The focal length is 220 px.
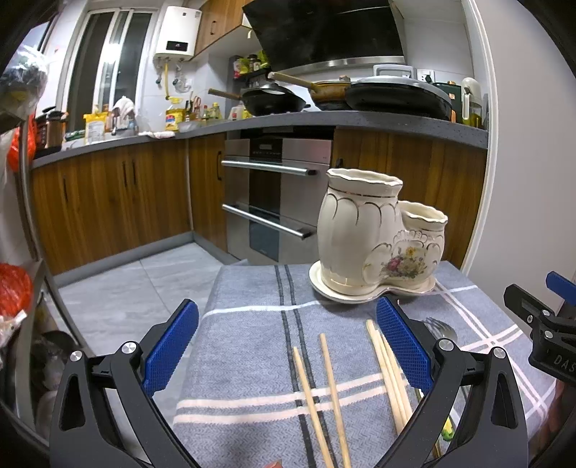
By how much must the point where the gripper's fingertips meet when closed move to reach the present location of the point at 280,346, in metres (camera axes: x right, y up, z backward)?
(-0.007, -0.071, -0.066)

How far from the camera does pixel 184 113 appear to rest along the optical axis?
56.11 inches

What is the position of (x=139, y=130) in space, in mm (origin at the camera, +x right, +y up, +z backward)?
(-1145, 823, -1271)

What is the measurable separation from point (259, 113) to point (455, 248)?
1.116 m

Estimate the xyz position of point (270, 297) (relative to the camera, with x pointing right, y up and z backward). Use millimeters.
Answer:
(-22, -73, -266)

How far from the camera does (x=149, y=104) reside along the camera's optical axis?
1.315 m

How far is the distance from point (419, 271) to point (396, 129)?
1.247 feet

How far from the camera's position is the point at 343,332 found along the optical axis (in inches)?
8.59

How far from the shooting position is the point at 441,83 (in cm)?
53.6

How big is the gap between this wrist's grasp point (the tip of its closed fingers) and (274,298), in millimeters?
141

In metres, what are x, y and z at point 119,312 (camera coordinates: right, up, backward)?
(-0.810, -0.358, -0.793)

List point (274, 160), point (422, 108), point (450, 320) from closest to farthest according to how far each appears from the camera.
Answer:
point (450, 320)
point (422, 108)
point (274, 160)

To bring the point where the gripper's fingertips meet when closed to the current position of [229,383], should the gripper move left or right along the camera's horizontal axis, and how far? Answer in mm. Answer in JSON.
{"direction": "left", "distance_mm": 49}

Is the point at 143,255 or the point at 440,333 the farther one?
the point at 143,255

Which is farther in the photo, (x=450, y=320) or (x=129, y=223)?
(x=129, y=223)

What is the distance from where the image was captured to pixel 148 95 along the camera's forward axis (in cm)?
128.3

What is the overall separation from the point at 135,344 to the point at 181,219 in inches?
59.45

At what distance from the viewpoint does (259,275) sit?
309 millimetres

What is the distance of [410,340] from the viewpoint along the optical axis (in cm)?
7.2

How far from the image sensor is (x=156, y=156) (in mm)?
1117

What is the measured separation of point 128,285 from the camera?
987mm

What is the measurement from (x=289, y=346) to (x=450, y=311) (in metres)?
0.228

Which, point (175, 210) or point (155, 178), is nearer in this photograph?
point (155, 178)

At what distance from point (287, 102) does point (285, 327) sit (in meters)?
1.147

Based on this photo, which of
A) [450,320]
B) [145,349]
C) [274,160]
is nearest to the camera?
[145,349]

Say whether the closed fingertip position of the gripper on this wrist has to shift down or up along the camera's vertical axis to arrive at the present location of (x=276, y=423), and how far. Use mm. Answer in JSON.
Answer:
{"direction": "down", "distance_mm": 104}

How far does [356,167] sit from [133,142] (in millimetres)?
1202
